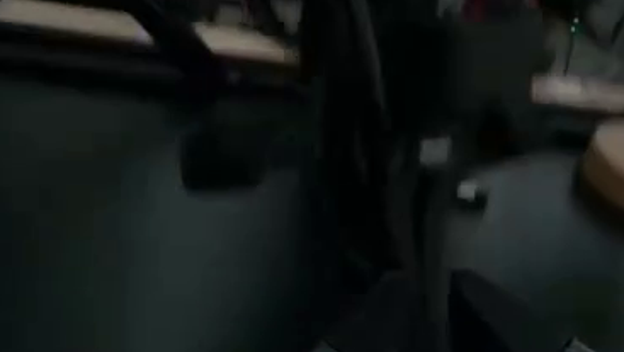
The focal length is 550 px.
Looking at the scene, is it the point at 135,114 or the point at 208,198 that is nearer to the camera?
the point at 208,198

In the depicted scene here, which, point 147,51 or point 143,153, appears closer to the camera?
point 143,153

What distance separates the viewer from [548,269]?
0.36 metres

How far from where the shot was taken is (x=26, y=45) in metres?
0.49

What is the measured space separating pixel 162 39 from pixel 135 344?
27.5cm

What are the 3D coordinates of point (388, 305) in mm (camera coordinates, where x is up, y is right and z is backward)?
(-20, 12, -86)

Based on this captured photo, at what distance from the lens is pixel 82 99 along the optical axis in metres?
0.45

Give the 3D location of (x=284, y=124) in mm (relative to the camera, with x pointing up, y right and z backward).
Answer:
(20, -10, -222)

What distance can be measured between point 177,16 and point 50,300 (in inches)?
10.49

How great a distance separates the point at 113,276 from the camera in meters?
0.30

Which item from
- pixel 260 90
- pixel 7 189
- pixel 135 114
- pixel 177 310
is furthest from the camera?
pixel 260 90

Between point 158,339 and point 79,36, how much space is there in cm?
33.8

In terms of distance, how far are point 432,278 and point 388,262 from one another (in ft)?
0.33

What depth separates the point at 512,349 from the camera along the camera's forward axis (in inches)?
2.67

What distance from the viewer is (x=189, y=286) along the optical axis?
0.30 m

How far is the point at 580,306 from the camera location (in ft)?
1.10

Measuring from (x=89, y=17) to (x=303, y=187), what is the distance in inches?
12.82

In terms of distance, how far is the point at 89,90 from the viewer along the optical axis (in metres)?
0.46

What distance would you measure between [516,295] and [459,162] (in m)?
0.13

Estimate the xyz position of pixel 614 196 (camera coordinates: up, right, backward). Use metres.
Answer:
(-0.017, 0.258, -0.445)

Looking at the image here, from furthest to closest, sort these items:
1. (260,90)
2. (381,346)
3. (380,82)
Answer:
(260,90)
(380,82)
(381,346)

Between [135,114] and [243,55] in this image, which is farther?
[243,55]

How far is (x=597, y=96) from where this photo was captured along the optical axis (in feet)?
2.10
